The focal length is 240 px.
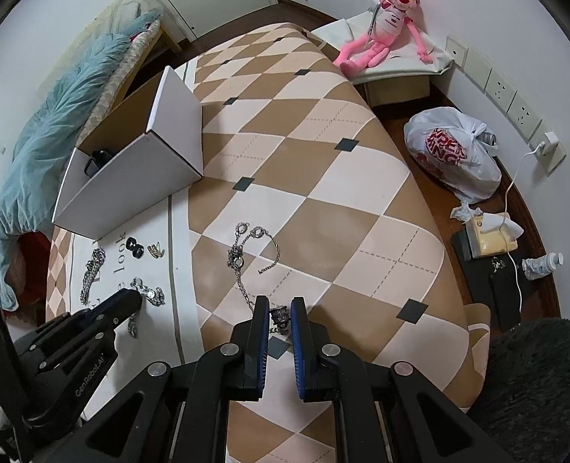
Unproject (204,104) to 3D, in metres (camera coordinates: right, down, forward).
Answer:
(-0.095, -0.154, 0.244)

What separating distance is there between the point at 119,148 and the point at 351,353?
1.117 feet

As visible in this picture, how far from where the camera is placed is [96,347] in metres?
0.093

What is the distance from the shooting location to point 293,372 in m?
0.123

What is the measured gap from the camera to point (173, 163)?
17.0cm

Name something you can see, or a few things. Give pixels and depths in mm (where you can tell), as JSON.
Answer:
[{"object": "thin silver necklace", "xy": [239, 259]}, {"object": "small dark pendant", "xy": [281, 314], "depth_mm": 135}]

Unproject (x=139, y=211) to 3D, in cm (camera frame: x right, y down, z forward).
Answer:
(-14.9, -2.2, 21.0)

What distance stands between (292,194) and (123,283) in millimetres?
183

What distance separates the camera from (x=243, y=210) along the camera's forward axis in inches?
6.75

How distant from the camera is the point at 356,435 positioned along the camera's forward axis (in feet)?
0.122

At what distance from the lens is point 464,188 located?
47.4 centimetres

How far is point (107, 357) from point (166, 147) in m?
0.149

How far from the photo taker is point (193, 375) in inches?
2.24

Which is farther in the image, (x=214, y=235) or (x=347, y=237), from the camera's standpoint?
(x=214, y=235)

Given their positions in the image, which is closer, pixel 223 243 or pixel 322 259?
pixel 322 259

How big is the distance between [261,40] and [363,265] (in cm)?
35.8

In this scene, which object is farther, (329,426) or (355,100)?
(355,100)

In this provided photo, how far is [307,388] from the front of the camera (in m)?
0.059
